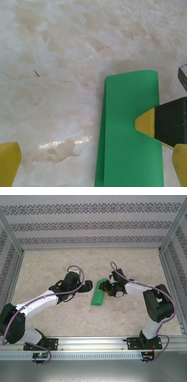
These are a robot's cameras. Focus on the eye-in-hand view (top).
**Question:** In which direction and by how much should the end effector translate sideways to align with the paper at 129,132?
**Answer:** About 0.047 m right.

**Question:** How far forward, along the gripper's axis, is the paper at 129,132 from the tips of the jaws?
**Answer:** The paper at 129,132 is 0.105 m ahead.

